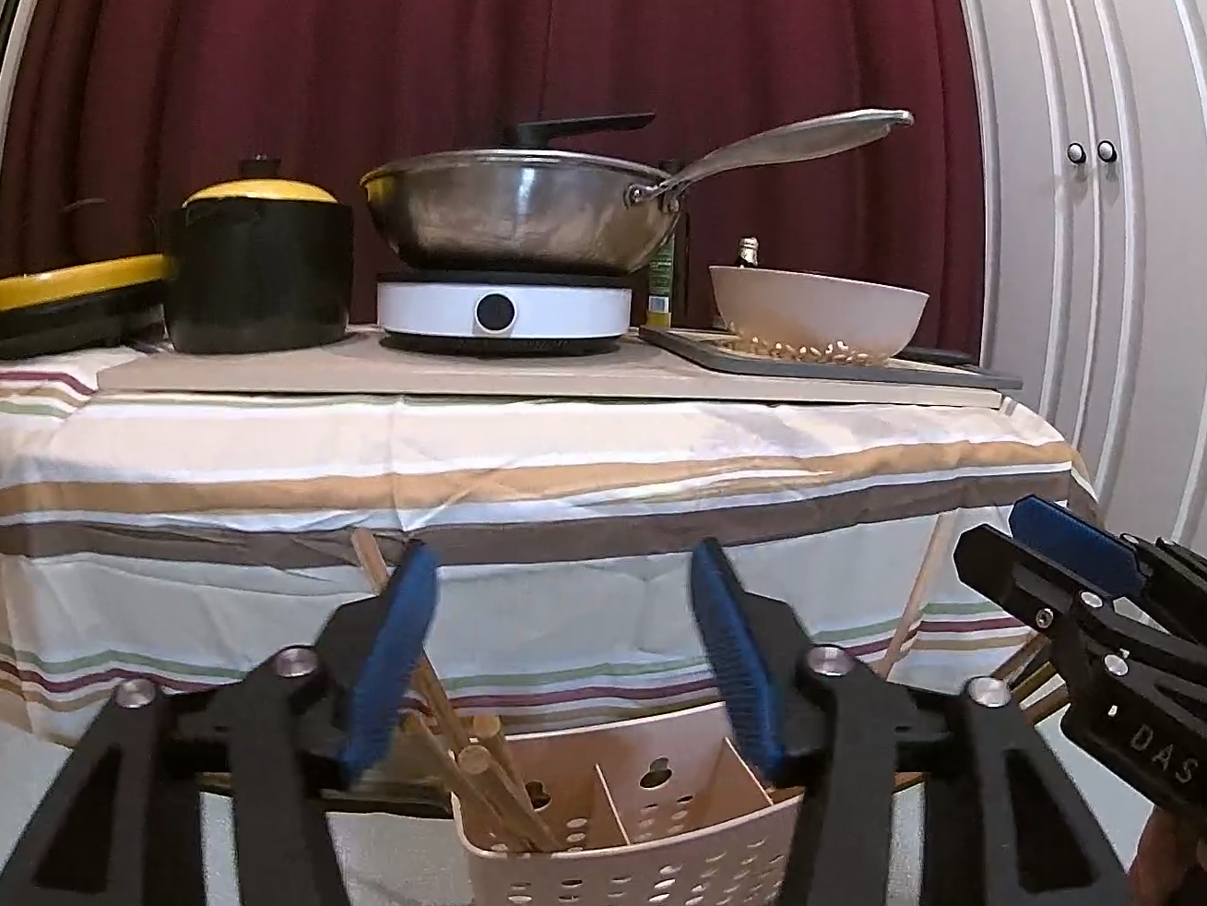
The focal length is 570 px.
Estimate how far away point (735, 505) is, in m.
0.363
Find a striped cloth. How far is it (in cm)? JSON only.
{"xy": [89, 541], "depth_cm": 31.4}
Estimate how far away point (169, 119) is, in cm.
67.3
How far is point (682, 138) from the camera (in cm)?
81.3
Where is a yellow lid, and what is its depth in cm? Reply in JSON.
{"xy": [253, 186], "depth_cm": 44.6}
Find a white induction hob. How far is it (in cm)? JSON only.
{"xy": [427, 312], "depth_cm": 45.7}
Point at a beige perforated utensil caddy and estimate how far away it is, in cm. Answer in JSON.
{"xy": [668, 828], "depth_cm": 23.8}
